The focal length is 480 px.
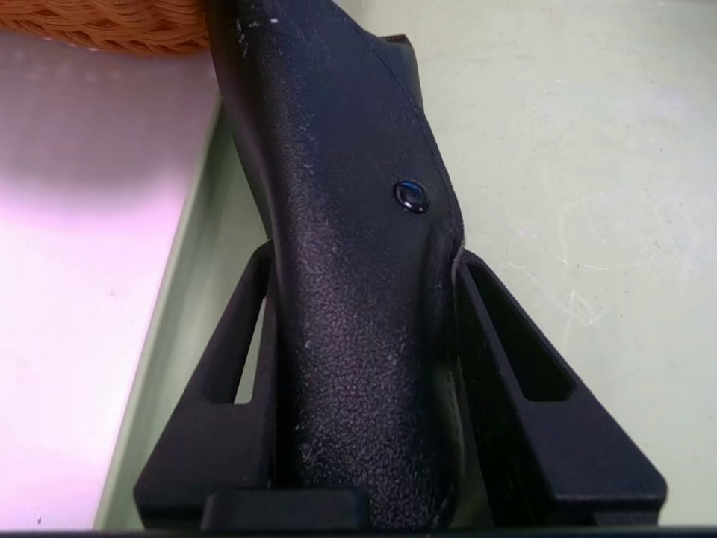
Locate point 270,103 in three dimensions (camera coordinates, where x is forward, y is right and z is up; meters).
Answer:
(0.117, -0.022, 0.040)

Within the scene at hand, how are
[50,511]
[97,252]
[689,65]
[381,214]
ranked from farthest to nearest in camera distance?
[689,65], [97,252], [50,511], [381,214]

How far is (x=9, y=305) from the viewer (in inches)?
6.35

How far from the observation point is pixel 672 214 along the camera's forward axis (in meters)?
0.170

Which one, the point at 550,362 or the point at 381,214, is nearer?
the point at 550,362

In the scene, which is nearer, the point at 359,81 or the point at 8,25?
the point at 359,81

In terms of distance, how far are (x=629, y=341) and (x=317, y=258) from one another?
4.39 inches

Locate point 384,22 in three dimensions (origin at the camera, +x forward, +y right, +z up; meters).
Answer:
(0.198, 0.010, 0.100)

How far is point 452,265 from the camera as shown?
114mm

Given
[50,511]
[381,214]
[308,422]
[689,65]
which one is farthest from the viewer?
[689,65]

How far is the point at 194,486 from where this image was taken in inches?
2.61

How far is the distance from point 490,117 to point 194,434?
0.510ft

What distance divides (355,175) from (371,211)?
1.0 centimetres

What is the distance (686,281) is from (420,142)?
104 millimetres

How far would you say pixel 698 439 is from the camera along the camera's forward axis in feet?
0.483

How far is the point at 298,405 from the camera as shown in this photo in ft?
0.296

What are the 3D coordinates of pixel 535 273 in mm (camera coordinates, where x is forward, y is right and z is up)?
(163, 58, -1)

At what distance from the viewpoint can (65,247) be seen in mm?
168

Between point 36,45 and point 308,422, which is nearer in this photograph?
point 308,422

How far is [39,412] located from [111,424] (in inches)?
1.01

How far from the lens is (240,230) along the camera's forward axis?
0.549ft

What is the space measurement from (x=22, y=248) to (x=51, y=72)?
0.080 meters

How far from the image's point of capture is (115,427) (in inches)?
5.82
